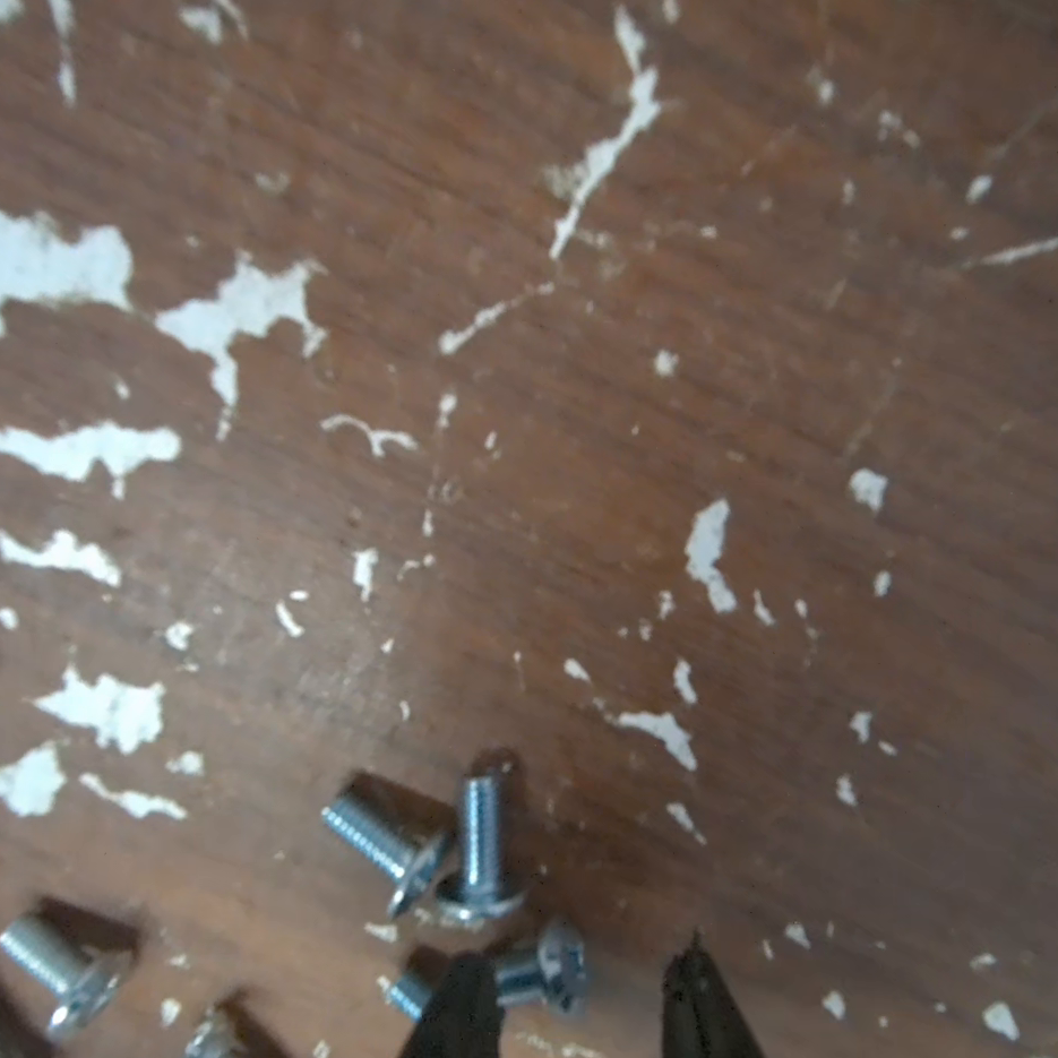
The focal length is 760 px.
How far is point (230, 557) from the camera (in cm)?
9.3
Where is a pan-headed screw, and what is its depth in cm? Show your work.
Position in the image: (412, 859)
Endpoints: (354, 785), (425, 889)
Size in pixels = √((425 - 354)² + (889 - 785)²) = 126 px
Actual size ≈ 1.6 cm
Depth = focal length × actual size / size in pixels = 760 × 1.6 / 126 = 9.7 cm
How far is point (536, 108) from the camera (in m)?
0.079
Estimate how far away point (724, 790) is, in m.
0.097
